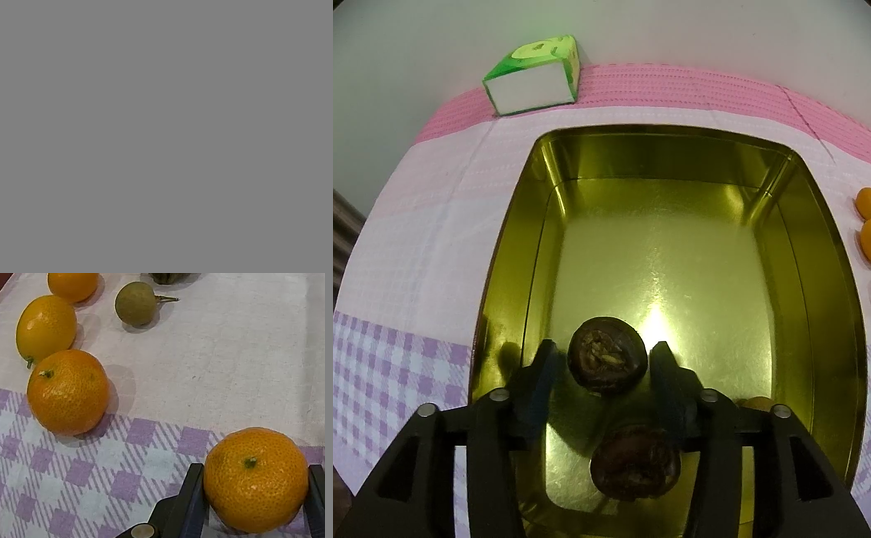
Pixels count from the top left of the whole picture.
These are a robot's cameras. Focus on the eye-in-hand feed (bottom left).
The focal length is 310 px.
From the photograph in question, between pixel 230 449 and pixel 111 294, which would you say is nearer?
pixel 230 449

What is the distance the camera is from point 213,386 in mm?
147

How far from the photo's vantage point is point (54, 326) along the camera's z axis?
0.523ft

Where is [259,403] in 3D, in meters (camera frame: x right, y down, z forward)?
(0.044, -0.001, 0.137)

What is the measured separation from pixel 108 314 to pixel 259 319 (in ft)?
0.307

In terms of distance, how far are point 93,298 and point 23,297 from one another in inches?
2.99

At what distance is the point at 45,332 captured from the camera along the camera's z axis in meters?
0.157

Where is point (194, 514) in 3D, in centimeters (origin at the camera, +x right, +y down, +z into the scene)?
(0.9, 3.5, 9.6)

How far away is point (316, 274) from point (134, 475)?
0.159 meters

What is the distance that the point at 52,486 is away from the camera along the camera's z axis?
14.4 centimetres

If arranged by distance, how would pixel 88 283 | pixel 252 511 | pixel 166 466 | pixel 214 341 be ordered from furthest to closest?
pixel 88 283 → pixel 214 341 → pixel 166 466 → pixel 252 511

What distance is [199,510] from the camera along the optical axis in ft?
0.335

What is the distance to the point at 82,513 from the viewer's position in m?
0.135

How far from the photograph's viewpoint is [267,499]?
0.091 meters

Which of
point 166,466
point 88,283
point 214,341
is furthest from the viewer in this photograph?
point 88,283

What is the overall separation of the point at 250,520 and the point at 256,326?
0.344ft

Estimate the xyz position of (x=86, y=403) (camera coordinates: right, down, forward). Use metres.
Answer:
(-0.034, 0.000, 0.135)

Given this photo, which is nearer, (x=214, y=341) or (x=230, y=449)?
(x=230, y=449)

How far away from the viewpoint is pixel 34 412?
13.7cm

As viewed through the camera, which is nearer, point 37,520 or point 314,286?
point 37,520

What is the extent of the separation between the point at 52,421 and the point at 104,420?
0.094 ft

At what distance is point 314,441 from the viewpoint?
0.395 ft

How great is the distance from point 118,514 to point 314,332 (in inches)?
5.26
